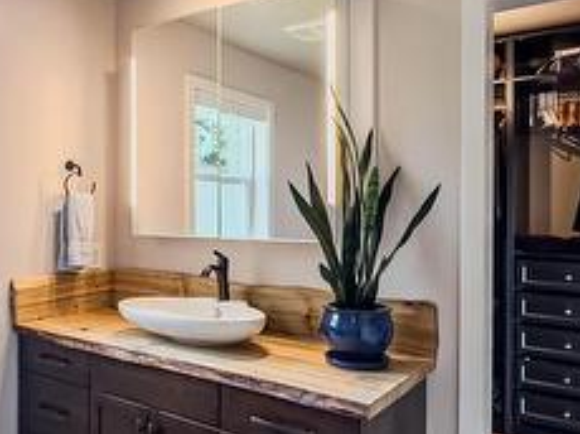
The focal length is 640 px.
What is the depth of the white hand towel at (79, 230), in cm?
269.7
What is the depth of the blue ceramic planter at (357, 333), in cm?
191.0
